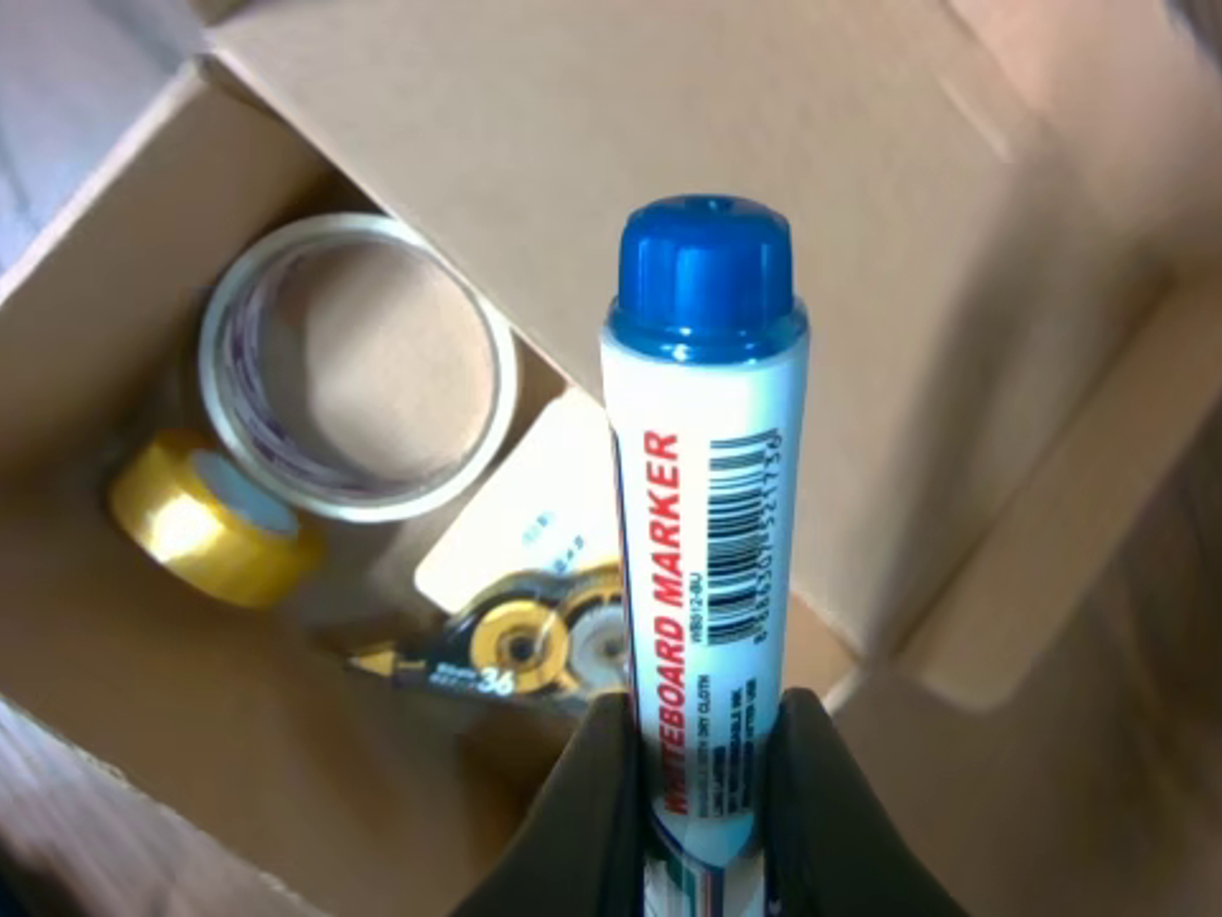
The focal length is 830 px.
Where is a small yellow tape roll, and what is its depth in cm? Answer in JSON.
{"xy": [215, 531], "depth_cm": 22.2}
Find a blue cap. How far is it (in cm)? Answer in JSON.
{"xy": [709, 309], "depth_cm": 5.6}
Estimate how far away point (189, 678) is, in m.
0.215
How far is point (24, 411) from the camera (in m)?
0.197
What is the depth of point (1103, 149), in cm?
20.1
